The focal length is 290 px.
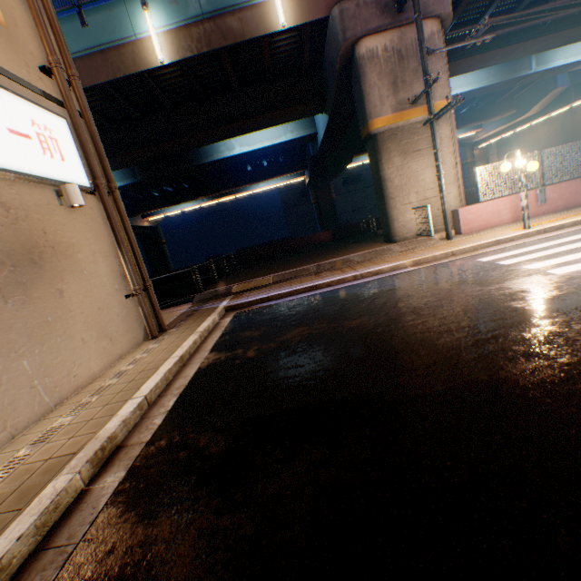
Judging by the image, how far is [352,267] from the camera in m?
10.3

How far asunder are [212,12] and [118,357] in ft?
43.5

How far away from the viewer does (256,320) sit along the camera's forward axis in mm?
7461

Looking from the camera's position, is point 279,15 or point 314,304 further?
point 279,15

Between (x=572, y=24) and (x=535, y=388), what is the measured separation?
21.6 metres

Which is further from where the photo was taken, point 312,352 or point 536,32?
point 536,32

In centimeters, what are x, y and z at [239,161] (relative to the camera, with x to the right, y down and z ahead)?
(-395, -995, 2234)

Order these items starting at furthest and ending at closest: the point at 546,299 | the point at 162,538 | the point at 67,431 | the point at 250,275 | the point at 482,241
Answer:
the point at 250,275 → the point at 482,241 → the point at 546,299 → the point at 67,431 → the point at 162,538

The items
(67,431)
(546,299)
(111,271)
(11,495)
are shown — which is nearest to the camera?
(11,495)

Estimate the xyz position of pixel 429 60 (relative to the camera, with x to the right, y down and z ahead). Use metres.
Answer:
(5.25, -8.68, 10.95)

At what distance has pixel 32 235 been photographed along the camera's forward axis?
4977mm

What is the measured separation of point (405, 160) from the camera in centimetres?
1172

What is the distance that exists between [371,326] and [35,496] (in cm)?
475

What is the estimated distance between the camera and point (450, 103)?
27.5 feet

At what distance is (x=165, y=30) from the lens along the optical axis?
37.5ft

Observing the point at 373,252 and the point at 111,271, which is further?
the point at 373,252

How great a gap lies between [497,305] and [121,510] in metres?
5.60

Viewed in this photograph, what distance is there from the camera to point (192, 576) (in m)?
1.89

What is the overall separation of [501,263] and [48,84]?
10967 millimetres

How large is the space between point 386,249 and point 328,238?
10.5 meters

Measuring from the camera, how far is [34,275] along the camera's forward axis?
4.82 meters

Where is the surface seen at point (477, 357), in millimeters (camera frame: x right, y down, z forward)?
(2238, 797, 3469)

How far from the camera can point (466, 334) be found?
407cm
